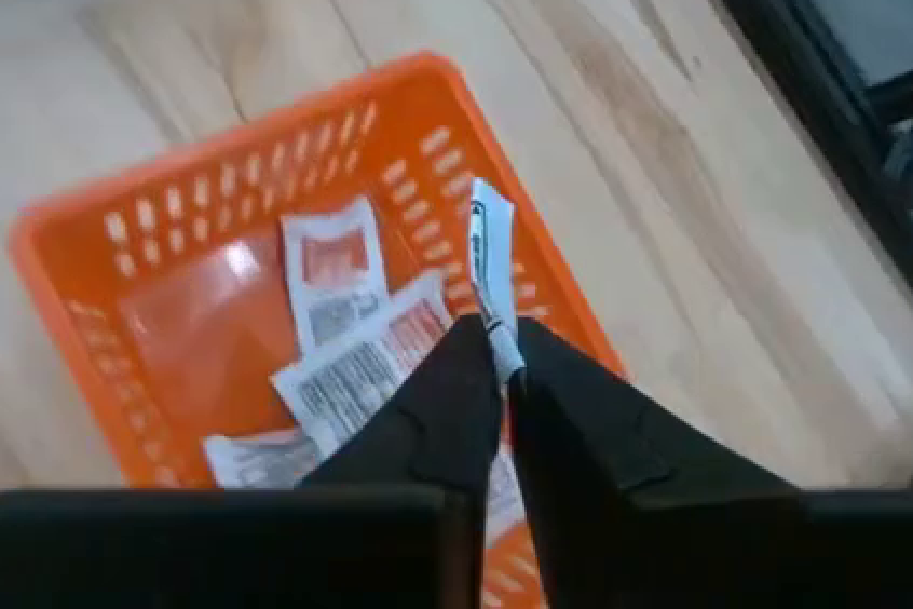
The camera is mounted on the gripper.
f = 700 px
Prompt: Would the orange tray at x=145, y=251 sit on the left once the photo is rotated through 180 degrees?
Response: no

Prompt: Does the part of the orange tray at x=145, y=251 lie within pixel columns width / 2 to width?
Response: no

